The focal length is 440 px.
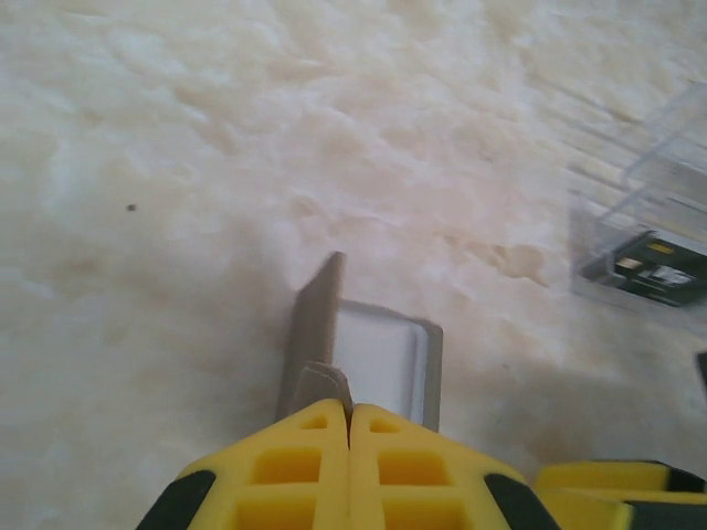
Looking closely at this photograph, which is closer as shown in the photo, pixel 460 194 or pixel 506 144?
pixel 460 194

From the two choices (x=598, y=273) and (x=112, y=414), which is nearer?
(x=112, y=414)

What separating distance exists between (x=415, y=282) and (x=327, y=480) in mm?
202

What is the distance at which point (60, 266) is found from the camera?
0.659 feet

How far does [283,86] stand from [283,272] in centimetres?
12.2

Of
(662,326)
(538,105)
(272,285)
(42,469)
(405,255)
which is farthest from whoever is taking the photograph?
(538,105)

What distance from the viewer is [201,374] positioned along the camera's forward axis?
20.6 cm

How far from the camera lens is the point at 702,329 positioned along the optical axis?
1.051ft

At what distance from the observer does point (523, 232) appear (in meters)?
0.295

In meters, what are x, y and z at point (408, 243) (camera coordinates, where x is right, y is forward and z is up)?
(0.038, 0.264, 0.015)

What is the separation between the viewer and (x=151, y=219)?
0.221 m

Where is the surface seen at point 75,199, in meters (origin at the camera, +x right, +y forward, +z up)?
(-0.133, 0.212, 0.034)

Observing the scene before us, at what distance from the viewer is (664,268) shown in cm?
27.6

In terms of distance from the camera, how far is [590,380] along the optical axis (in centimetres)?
27.5

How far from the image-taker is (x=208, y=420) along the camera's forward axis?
0.201m

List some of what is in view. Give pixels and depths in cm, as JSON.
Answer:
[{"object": "white card", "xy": [376, 351], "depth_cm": 21.8}, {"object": "dark card", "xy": [652, 265], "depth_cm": 27.5}]

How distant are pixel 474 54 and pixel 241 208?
228mm

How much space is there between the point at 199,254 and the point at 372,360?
0.103 meters
